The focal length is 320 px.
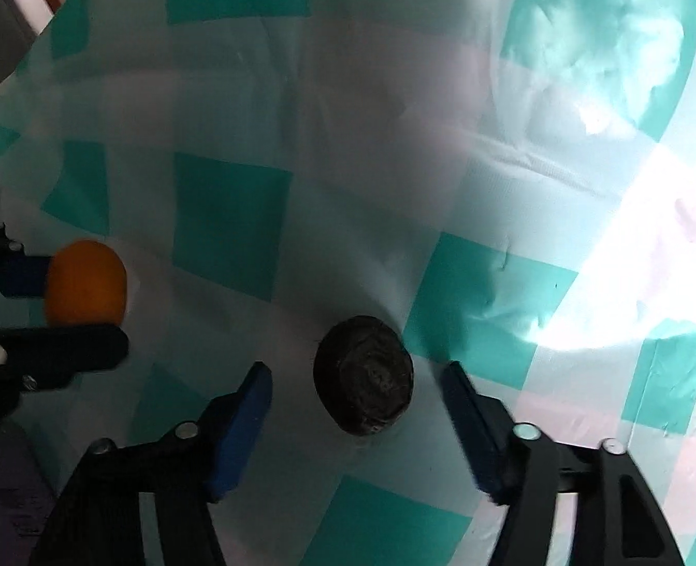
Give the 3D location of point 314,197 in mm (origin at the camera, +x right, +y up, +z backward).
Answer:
(-11, 29, -104)

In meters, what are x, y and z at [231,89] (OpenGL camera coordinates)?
(-0.038, 0.062, -0.085)

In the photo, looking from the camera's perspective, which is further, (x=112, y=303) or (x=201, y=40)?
(x=112, y=303)

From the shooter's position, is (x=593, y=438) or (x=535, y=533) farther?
(x=593, y=438)

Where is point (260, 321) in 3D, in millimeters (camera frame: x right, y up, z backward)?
(-37, -16, -133)

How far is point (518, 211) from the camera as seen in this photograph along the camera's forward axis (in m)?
0.084

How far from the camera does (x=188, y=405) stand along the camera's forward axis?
0.424 ft

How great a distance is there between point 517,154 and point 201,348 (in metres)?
0.146

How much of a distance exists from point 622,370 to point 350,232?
13.1 centimetres

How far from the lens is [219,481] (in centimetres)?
6.1

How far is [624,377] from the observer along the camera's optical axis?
0.316ft

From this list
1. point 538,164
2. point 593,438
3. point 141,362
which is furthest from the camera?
point 141,362

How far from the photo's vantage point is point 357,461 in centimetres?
11.0

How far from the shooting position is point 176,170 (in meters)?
0.112

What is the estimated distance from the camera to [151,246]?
0.453 feet

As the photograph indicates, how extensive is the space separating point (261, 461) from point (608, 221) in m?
0.157

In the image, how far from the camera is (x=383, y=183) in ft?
0.306

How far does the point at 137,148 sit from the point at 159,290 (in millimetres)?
71

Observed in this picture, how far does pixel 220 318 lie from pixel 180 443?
7.6 cm

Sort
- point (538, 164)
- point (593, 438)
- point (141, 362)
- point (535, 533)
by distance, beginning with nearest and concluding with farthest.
point (535, 533) → point (538, 164) → point (593, 438) → point (141, 362)

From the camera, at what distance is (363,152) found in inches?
3.48

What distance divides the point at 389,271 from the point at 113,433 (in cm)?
17.1

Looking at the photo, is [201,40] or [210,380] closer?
[201,40]
